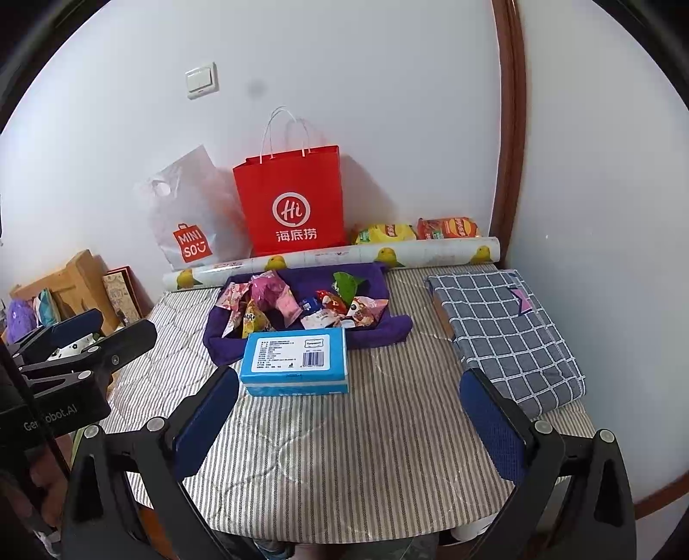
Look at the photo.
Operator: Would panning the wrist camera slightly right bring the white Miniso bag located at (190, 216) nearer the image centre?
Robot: no
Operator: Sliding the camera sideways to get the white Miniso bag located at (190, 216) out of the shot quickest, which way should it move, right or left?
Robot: right
